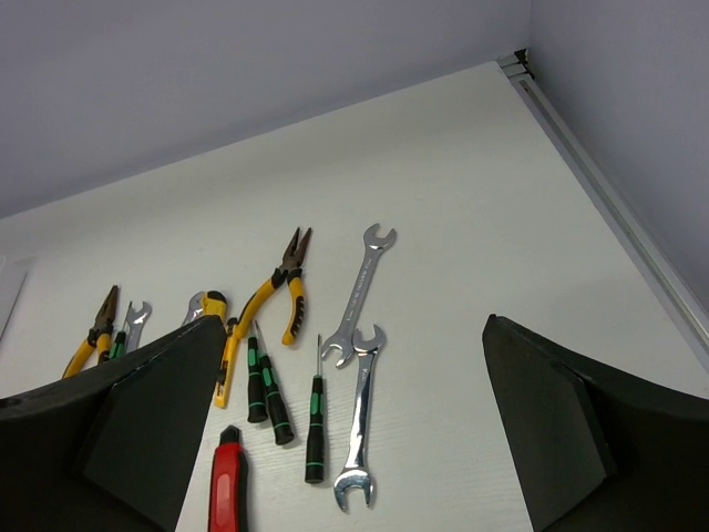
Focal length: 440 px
Prompt: How far is the wrench @ [356, 476] from the end of the gripper fingers in centimeters?
Response: 27.5 cm.

Prompt: Tell me the along-axis distance from the gripper's tips to the black-and-green screwdriver @ [316, 435]. Give it in centimeters.
Response: 5.9 cm.

Prompt: Lateral offset, tool tip to the black-and-green screwdriver @ [316, 435] in centimeters?
Response: Left: 3.2 cm.

